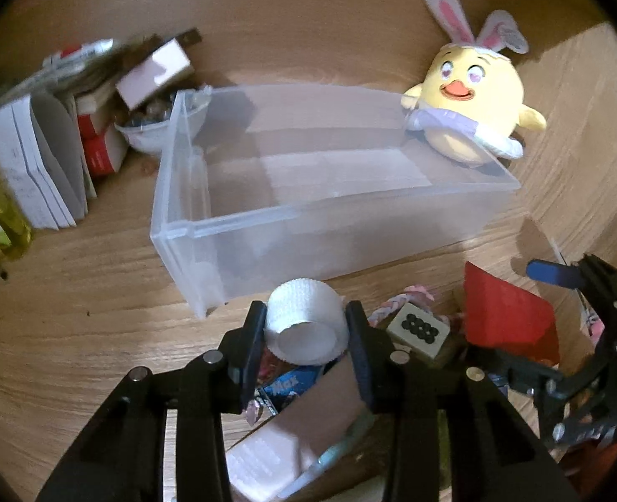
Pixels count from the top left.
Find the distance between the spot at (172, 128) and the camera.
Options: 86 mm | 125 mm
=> 125 mm
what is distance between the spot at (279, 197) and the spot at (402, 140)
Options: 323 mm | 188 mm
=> 188 mm
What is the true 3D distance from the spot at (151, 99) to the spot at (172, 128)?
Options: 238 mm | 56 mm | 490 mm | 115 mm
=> 115 mm
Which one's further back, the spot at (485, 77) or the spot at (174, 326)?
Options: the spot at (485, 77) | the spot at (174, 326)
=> the spot at (485, 77)
